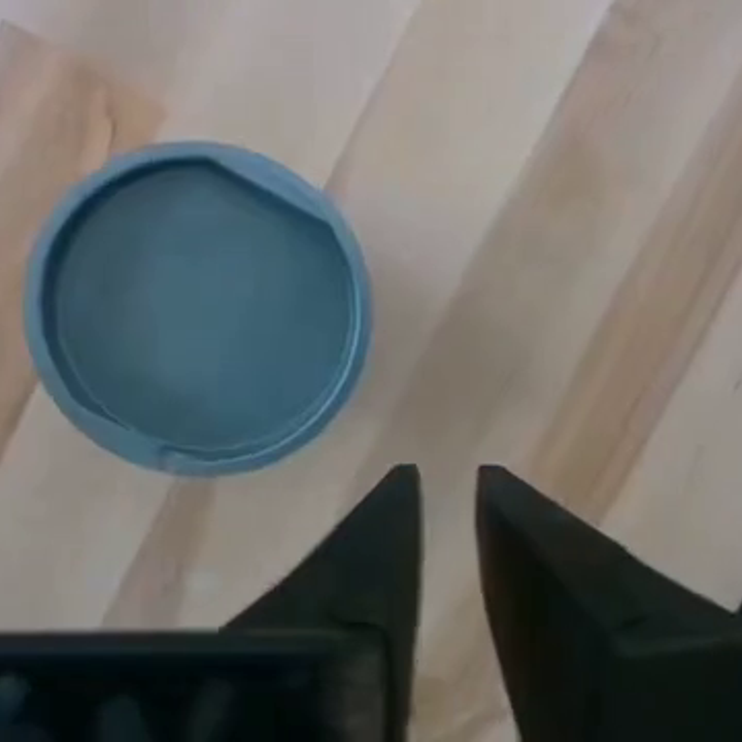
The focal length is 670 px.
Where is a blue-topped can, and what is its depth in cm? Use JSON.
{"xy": [198, 306], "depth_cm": 13.3}
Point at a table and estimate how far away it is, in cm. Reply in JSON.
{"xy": [714, 268], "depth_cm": 20.9}
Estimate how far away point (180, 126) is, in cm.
17.4
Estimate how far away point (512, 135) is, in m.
0.19
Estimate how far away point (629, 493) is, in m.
0.22
